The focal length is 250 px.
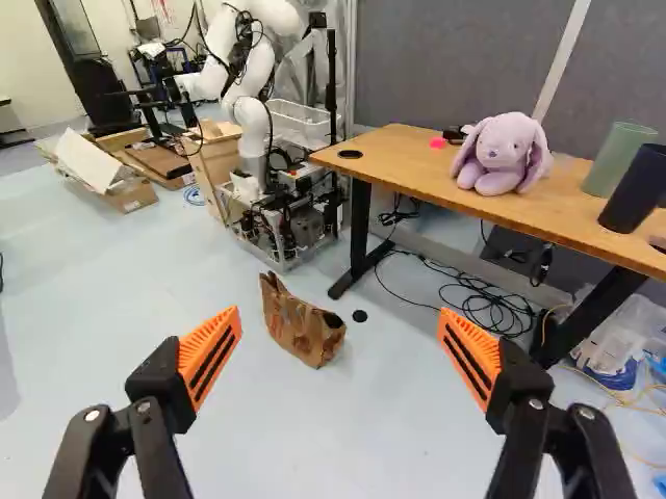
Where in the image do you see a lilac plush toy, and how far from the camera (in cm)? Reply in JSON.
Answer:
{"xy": [503, 153], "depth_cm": 55.4}

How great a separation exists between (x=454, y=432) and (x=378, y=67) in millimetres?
1534

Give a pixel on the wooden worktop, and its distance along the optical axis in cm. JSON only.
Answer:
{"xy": [406, 162], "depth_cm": 80.5}

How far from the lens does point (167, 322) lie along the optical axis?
1154mm

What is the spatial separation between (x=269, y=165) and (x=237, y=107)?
0.267 meters

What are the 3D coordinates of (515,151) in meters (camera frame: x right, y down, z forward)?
(0.390, -0.243, 0.550)

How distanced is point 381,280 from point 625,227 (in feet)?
3.179

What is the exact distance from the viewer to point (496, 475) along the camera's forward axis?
80 millimetres

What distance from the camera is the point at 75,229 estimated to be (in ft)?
5.664

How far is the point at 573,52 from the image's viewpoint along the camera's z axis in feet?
2.385

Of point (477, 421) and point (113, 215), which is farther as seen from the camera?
point (113, 215)

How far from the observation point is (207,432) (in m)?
0.827

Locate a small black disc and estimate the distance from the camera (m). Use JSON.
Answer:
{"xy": [359, 316], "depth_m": 1.196}

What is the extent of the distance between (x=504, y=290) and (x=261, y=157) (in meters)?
1.382

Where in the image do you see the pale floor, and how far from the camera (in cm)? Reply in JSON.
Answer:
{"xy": [259, 416], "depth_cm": 86.7}

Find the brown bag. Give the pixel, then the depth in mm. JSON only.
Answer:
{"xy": [302, 327], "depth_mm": 936}

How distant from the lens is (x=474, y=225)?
124.7 centimetres

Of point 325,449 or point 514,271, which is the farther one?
point 514,271

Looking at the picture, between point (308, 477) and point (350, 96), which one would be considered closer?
point (308, 477)

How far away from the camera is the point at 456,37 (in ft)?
2.953

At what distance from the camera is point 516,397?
0.109m

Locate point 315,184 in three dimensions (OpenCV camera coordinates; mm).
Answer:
(-133, -386, 1280)
